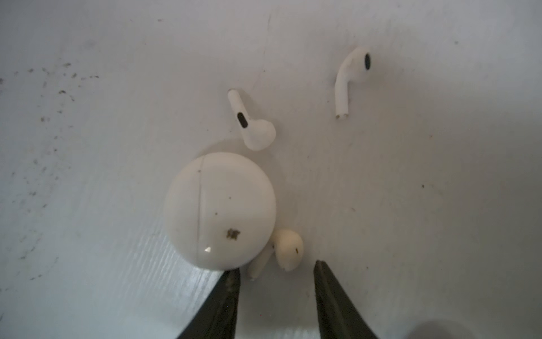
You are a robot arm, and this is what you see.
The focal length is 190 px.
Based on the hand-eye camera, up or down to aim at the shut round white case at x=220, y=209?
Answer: Up
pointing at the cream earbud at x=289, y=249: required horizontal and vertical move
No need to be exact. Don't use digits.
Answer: One centimetre to the right, one centimetre up
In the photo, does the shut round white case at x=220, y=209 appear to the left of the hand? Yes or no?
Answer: Yes
